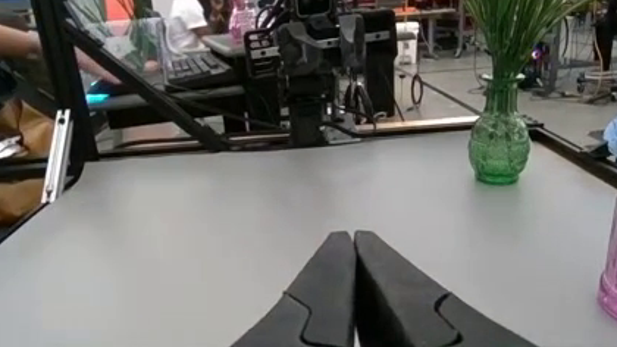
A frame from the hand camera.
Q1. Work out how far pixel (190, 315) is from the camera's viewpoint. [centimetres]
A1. Approximately 38.4 centimetres

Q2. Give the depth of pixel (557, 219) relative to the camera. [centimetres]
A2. Approximately 48.3 centimetres

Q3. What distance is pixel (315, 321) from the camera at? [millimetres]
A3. Approximately 65 millimetres

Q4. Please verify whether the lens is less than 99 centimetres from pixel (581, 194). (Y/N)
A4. Y

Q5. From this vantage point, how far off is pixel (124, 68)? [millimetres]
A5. Approximately 713 millimetres

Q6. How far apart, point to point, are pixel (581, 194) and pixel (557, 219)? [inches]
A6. Approximately 2.9 inches

